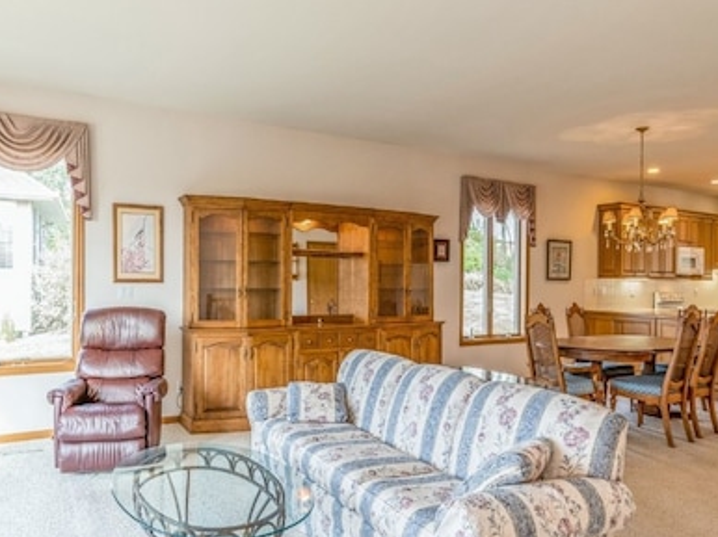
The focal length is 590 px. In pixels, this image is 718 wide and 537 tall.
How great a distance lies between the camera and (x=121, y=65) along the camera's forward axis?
12.9 feet

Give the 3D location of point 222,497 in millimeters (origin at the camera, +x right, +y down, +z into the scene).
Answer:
(-607, 1008, 2554)

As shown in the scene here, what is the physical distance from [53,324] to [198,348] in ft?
3.83

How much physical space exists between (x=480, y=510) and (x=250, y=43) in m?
2.93

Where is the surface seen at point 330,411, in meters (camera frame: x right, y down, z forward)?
(-0.17, 0.80, 3.31)

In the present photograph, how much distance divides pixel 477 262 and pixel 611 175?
2.28 meters

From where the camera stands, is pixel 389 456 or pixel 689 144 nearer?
pixel 389 456

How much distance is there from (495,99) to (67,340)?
388cm

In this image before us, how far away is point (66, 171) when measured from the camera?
14.9 feet

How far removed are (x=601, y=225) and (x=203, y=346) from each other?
5766 mm

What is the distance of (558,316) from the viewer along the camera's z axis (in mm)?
7837

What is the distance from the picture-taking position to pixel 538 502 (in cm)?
194

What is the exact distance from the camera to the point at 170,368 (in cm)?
490

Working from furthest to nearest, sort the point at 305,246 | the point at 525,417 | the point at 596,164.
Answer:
the point at 596,164 > the point at 305,246 > the point at 525,417

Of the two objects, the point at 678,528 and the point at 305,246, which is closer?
the point at 678,528

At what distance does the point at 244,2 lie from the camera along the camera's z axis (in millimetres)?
3052

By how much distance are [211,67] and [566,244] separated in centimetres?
540

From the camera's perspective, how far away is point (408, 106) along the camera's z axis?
194 inches

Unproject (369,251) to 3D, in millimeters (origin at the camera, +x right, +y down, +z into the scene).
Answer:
(80, -157, 5615)

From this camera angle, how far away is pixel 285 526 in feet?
6.83

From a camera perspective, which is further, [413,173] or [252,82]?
[413,173]

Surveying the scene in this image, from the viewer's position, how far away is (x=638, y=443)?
15.8 ft

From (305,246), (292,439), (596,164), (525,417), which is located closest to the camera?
(525,417)
